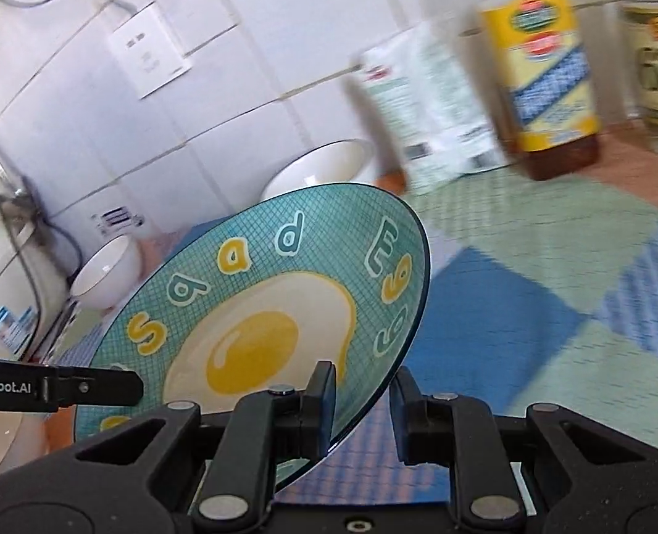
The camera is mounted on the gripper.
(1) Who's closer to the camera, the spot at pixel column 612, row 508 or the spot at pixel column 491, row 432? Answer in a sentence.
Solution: Depth-wise, of the spot at pixel column 612, row 508 and the spot at pixel column 491, row 432, the nearer is the spot at pixel column 612, row 508.
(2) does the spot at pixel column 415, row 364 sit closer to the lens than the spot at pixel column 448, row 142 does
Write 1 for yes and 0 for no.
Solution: 1
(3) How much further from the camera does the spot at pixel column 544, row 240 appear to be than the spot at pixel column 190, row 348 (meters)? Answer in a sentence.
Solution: Behind the spot at pixel column 190, row 348, at a greater camera distance, sits the spot at pixel column 544, row 240, by 0.099 m.
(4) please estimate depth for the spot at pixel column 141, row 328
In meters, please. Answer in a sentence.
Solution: The estimated depth of the spot at pixel column 141, row 328 from the camera is 0.241 m.
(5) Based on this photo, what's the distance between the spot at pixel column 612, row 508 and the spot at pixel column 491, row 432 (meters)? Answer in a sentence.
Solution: distance from the spot at pixel column 612, row 508 to the spot at pixel column 491, row 432 is roughly 0.030 m
